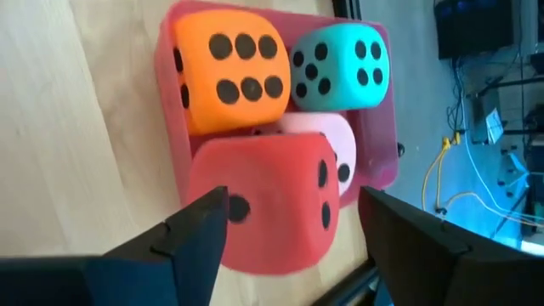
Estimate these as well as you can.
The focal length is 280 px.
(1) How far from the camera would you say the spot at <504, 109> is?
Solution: Approx. 2.81 meters.
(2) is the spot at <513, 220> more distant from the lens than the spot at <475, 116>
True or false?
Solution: True.
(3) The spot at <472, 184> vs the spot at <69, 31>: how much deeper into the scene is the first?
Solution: Approx. 2.48 meters.
